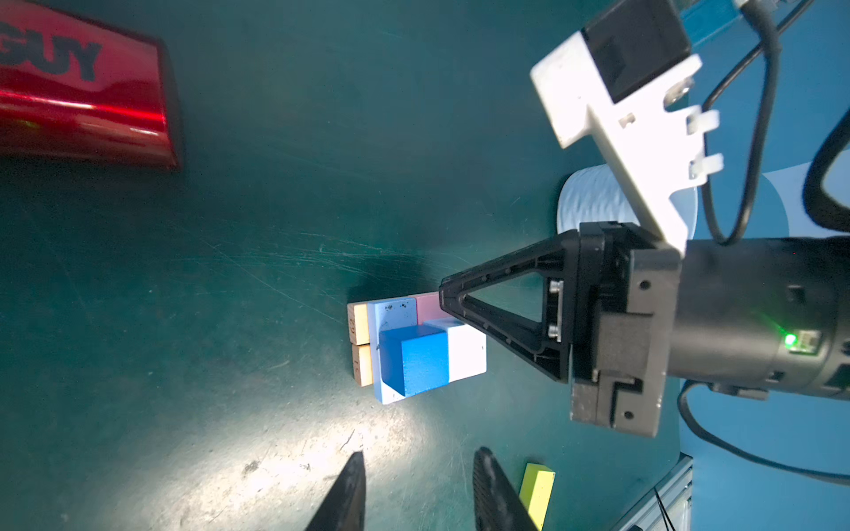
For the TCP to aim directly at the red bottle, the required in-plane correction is 0.110m left and 0.103m up.
